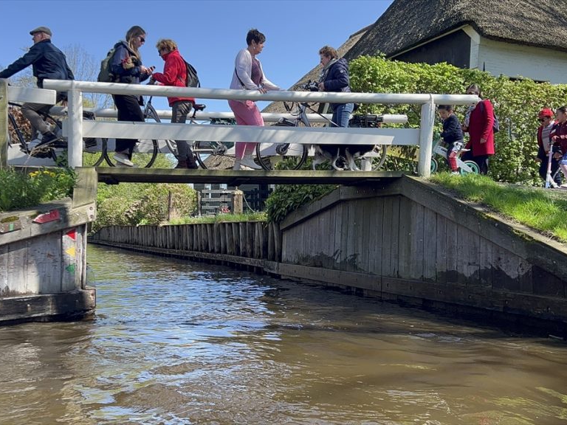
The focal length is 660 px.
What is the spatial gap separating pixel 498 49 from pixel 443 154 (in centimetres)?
887

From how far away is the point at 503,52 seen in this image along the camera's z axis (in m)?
17.5

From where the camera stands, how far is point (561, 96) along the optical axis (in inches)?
489

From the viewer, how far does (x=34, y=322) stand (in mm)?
6680

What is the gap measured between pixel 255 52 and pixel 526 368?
5.23m

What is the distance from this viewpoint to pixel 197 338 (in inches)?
252

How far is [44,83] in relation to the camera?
24.3 ft

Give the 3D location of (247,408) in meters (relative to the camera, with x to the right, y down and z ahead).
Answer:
(-0.22, 1.22, 4.07)

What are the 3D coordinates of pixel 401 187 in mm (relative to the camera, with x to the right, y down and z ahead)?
(1634, -352, 9111)

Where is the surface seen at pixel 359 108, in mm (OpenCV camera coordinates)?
(1248, -1714, 10881)

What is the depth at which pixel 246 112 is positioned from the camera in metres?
8.64

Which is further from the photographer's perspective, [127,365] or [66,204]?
[66,204]

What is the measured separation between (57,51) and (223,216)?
14.1 m

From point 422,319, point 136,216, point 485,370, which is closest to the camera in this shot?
point 485,370

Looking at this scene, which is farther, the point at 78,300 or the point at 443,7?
the point at 443,7

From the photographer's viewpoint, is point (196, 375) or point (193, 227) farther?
point (193, 227)

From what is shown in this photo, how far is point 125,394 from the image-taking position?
431 centimetres

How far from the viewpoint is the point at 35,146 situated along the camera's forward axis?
8.03 meters

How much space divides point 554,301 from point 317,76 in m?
20.0

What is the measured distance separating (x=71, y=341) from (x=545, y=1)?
17594 millimetres

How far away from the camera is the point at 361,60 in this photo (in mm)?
10953

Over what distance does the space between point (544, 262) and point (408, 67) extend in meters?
5.79

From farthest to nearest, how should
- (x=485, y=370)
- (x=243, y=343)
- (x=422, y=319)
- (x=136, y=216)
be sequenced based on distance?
(x=136, y=216), (x=422, y=319), (x=243, y=343), (x=485, y=370)
